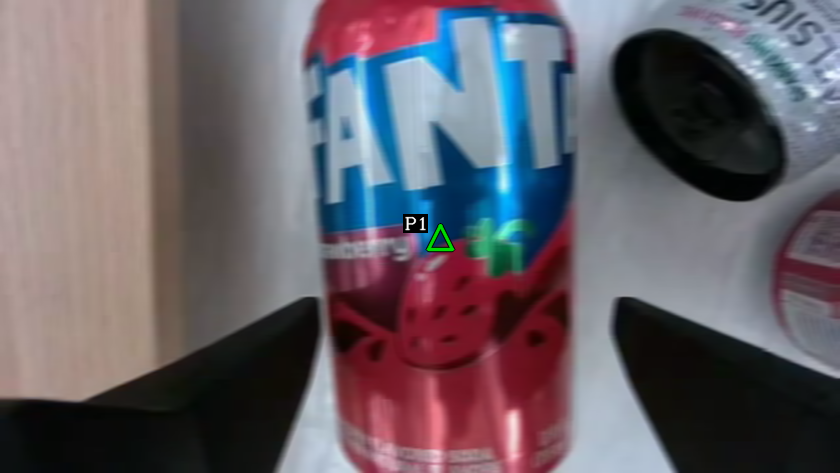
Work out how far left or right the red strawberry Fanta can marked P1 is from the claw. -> Something like 0.7 cm to the left.
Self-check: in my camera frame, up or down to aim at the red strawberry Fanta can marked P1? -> Nudge it up.
